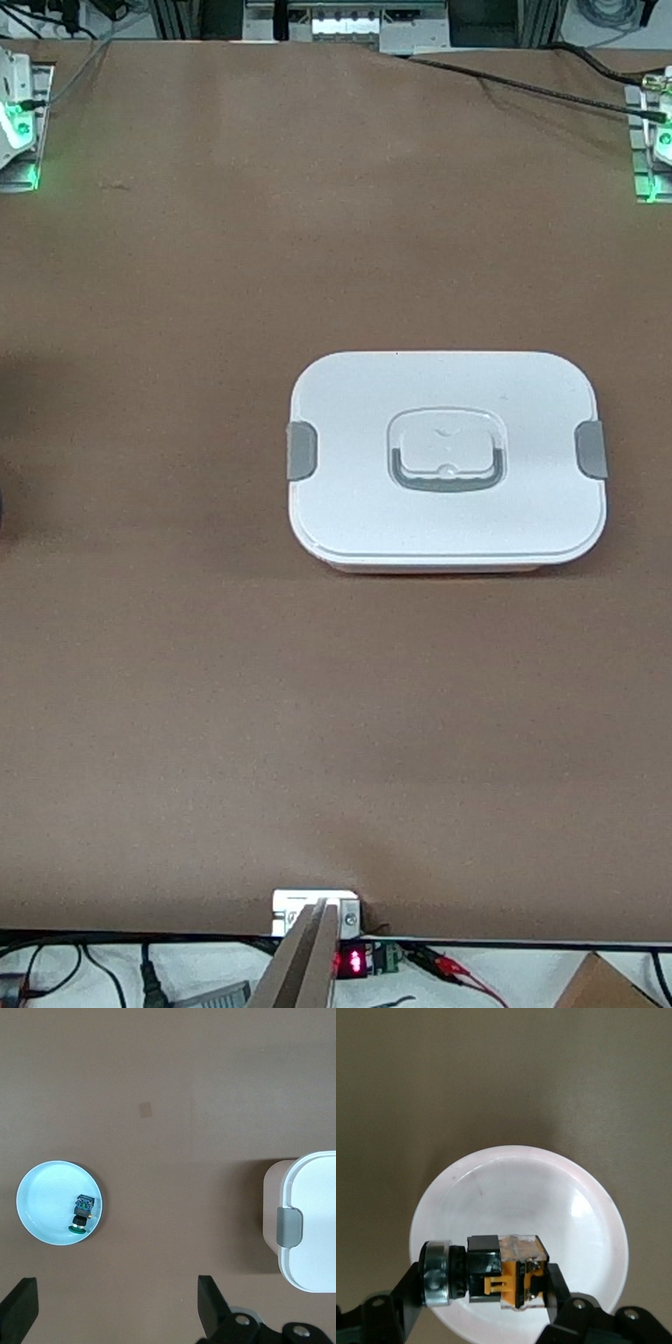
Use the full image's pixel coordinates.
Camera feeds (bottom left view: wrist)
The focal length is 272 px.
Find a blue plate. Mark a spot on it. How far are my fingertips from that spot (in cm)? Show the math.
Where the fingertips would meet: pixel (119, 1281), depth ≈ 16.4 cm
Blue plate: pixel (43, 1204), depth ≈ 59.2 cm
Forward = object depth - fingertip depth = 59.2 - 16.4 = 42.8 cm
Right of the fingertips ≈ -19.3 cm
Down from the fingertips ≈ -0.7 cm
Total distance = sqrt(forward^2 + right^2 + down^2) = sqrt(42.8^2 + (-19.3)^2 + (-0.7)^2) = 47.0 cm
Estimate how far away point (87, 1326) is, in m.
0.632
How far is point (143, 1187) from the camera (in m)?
0.582
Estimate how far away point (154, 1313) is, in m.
0.622
